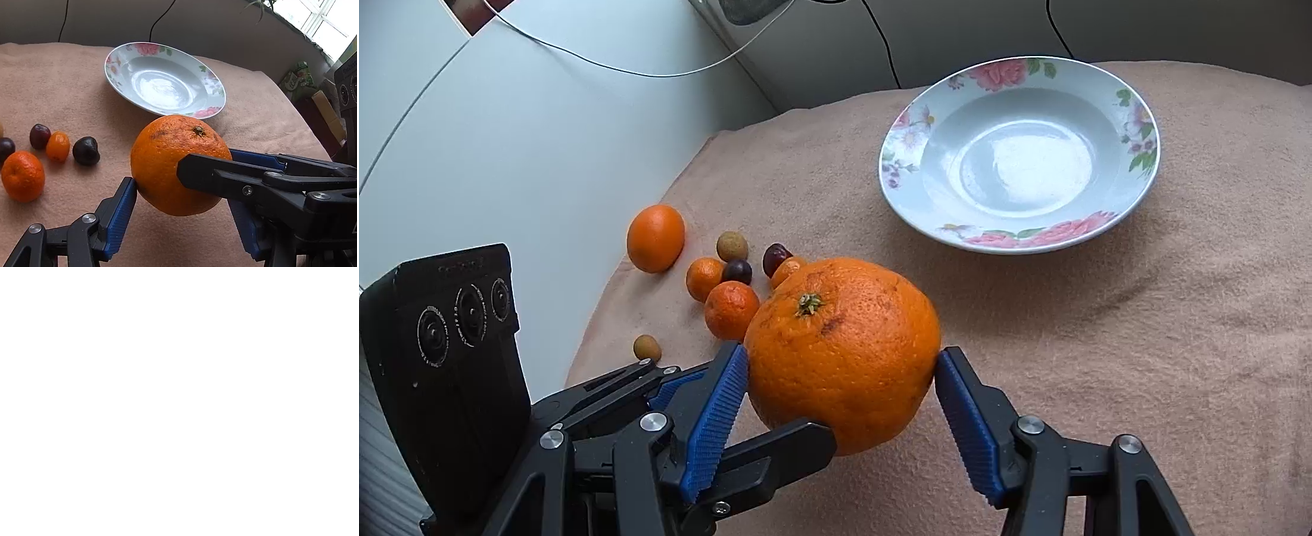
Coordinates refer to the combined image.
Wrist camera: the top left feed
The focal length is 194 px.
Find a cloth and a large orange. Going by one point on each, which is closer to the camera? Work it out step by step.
Cloth: pixel (28, 79), depth ≈ 19.5 cm
Large orange: pixel (173, 164), depth ≈ 10.6 cm
Comparison: 10.6 < 19.5
Answer: large orange
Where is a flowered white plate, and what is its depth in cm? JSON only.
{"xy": [165, 80], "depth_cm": 29.7}
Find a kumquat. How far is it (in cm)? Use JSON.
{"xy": [58, 146], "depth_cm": 14.9}
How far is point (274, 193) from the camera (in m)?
0.07
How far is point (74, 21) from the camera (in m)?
0.35
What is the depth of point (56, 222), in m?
0.12
